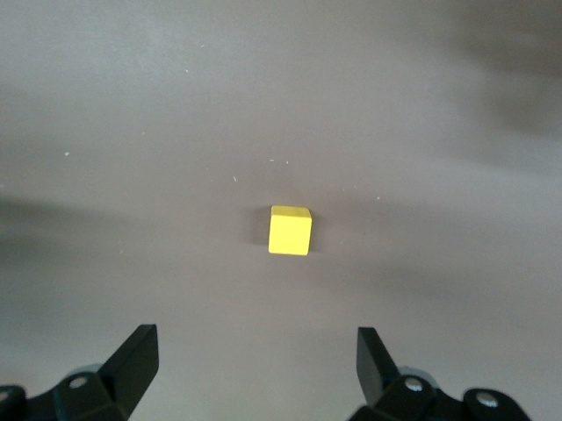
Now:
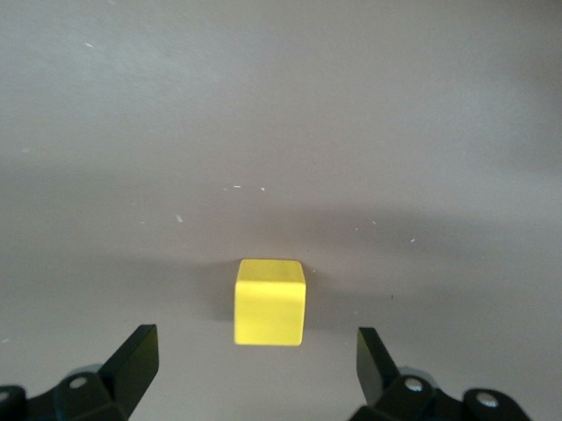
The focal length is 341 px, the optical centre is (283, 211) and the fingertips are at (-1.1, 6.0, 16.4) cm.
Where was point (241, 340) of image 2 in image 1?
[272, 250]
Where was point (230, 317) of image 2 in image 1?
[264, 241]
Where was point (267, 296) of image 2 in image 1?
[289, 224]
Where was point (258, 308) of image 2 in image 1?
[283, 231]
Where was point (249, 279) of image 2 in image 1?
[279, 214]
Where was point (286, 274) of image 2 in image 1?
[300, 214]
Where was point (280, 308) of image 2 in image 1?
[296, 231]
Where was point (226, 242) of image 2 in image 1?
[263, 194]
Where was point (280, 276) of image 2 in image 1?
[296, 214]
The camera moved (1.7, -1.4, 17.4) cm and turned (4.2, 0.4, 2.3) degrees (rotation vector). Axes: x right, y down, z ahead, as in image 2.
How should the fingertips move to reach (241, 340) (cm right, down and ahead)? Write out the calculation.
Same point in image 1: (272, 250)
Lens distortion: small
Corrected for the turn = (272, 250) rotated by (-4.2, -0.4, -2.3) degrees = (272, 276)
Parallax in y = 276 - 340 = -64 px
Pixels from centre = 276 - 211 = 65 px
Depth = (focal length * move down - pixels from centre * move ahead) / parallax = (341 * (-1.4) - 65 * 17.4) / (-64) = (-477.4 - 1131) / (-64) = -1608.4 / (-64) = 25.1 cm
Right of the camera = (x - centre x) * depth / focal length = (241 - 283) * 25.1 / 341 = -3.1 cm
Down from the camera = (y - centre y) * depth / focal length = (340 - 211) * 25.1 / 341 = 9.5 cm
From the fingertips = (right, down, depth) - fingertips = (-3.1, 9.5, 25.1) - (-1.1, 6.0, 16.4) = (-2.0, 3.5, 8.7) cm
Between the fingers? no
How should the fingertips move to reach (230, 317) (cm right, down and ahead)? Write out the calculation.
Same point in image 1: (264, 241)
Lens distortion: small
Corrected for the turn = (264, 241) rotated by (-4.2, -0.4, -2.3) degrees = (263, 267)
Parallax in y = 267 - 317 = -50 px
Pixels from centre = 267 - 211 = 56 px
Depth = (focal length * move down - pixels from centre * move ahead) / parallax = (341 * (-1.4) - 56 * 17.4) / (-50) = (-477.4 - 974.4) / (-50) = -1451.8 / (-50) = 29.0 cm
Right of the camera = (x - centre x) * depth / focal length = (230 - 283) * 29.0 / 341 = -4.5 cm
Down from the camera = (y - centre y) * depth / focal length = (317 - 211) * 29.0 / 341 = 9.0 cm
From the fingertips = (right, down, depth) - fingertips = (-4.5, 9.0, 29.0) - (-1.1, 6.0, 16.4) = (-3.4, 3.0, 12.6) cm
Between the fingers? no
